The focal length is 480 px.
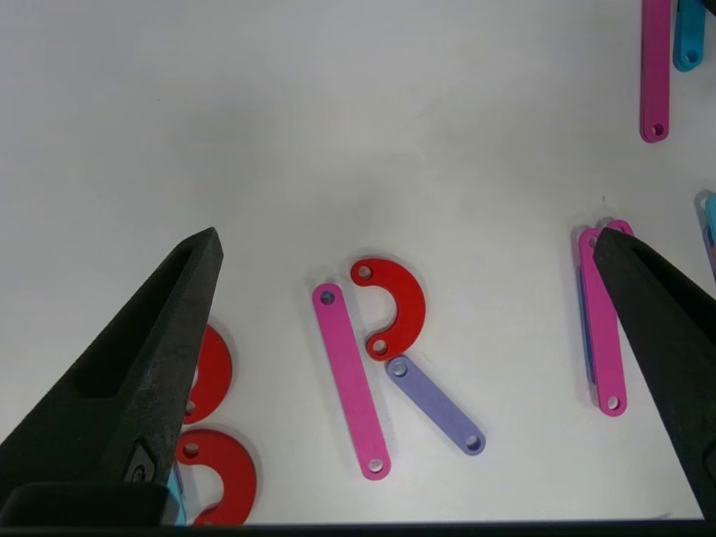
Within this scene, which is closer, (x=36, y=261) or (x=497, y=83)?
(x=36, y=261)

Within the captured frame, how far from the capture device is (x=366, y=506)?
0.32 m

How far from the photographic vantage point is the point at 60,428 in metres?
0.07

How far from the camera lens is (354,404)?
312mm

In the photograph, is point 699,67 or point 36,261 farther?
point 699,67

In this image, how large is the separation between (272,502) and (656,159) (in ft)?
1.19

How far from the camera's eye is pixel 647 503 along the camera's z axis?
334 mm

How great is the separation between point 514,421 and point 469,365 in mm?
50

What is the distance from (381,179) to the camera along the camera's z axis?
0.33 m

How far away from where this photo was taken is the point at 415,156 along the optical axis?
33.3 cm

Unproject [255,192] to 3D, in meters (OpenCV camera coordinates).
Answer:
(-0.069, -0.051, 0.325)

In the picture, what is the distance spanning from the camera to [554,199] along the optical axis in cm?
33.8

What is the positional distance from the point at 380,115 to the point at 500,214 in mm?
109

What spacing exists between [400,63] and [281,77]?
0.274ft

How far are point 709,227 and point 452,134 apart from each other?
7.90 inches

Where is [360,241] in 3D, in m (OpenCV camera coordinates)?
(0.002, -0.019, 0.328)

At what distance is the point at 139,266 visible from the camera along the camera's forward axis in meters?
0.32

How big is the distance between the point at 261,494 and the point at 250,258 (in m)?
0.15

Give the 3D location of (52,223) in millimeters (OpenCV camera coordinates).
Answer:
(-198, -29, 317)

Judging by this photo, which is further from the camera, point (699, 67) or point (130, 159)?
point (699, 67)

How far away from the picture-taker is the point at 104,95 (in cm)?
32.3
